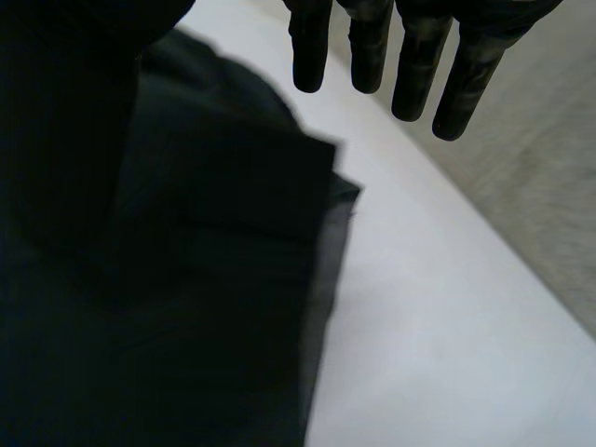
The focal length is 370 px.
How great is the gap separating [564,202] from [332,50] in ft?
1.916

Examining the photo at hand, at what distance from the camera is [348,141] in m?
0.521

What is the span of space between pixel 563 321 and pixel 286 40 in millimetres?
664

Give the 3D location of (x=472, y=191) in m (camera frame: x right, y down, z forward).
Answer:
(0.306, -0.050, 0.629)

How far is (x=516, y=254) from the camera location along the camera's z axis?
57.5cm

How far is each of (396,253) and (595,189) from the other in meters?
0.345

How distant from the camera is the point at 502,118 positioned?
0.590 meters

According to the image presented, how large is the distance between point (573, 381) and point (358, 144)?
378 mm

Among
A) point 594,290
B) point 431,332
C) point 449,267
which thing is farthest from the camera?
point 594,290

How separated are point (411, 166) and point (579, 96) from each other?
0.245m

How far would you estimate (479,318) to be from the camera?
37.7 cm

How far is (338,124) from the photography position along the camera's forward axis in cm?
54.6

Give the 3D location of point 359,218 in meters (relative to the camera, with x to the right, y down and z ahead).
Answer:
(0.068, -0.002, 0.387)

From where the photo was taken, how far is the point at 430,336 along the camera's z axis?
314 millimetres

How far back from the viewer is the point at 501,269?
49.7 centimetres

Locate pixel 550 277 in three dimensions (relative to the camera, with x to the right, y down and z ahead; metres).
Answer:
(0.383, 0.086, 0.544)

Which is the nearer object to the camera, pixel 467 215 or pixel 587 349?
pixel 587 349

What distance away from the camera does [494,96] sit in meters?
0.598

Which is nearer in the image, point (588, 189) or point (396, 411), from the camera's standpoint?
point (396, 411)

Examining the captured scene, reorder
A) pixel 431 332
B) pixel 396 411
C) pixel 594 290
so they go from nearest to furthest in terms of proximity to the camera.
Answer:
pixel 396 411
pixel 431 332
pixel 594 290

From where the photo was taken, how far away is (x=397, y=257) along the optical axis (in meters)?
0.373

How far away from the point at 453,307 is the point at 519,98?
39.7 centimetres

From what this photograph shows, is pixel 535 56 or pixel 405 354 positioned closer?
pixel 405 354
